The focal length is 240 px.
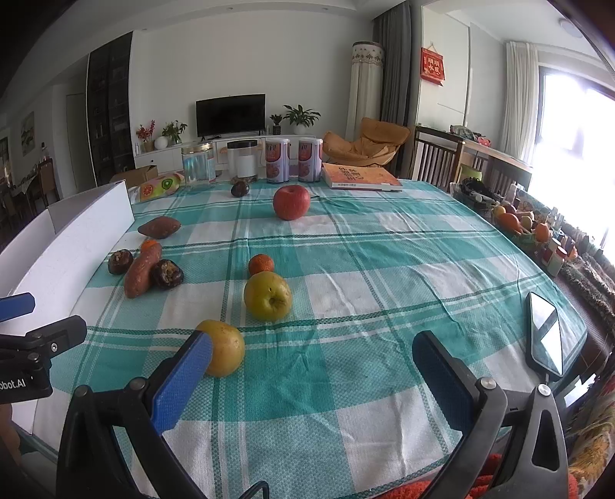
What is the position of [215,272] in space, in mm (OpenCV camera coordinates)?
(-127, 11, 297)

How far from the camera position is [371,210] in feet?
1.57

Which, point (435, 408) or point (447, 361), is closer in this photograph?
point (447, 361)

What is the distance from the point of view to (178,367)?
0.07 metres

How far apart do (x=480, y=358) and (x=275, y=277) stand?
9.48 inches

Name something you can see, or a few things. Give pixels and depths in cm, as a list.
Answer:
- book [359,177]: 60.5 cm

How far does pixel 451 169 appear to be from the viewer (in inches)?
65.87

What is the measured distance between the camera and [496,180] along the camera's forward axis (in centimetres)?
230.8

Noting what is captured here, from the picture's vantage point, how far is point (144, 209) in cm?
47.2

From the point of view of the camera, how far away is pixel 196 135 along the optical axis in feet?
7.89

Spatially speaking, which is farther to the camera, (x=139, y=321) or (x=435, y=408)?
(x=139, y=321)

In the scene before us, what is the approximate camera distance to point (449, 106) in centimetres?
189.5

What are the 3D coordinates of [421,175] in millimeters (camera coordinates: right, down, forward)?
(1129, -911, 2135)

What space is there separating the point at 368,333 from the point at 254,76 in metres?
3.10

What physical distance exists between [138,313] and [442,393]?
30.4cm

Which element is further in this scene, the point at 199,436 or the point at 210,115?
the point at 210,115

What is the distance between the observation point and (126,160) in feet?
7.25

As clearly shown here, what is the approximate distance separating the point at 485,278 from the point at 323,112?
2.95 m
